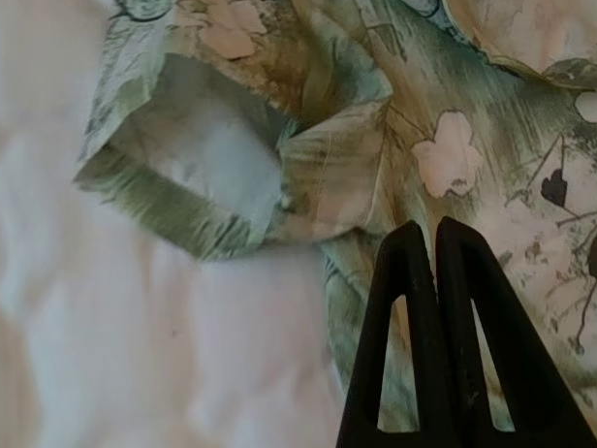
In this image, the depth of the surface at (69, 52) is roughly 30 cm.
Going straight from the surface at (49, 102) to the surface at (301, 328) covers 15 cm.
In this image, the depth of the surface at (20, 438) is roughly 25 cm.
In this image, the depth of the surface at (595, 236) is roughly 32 cm.
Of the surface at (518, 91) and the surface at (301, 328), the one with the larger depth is the surface at (518, 91).
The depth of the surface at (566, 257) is 32 cm.
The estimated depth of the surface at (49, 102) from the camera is 29 cm.
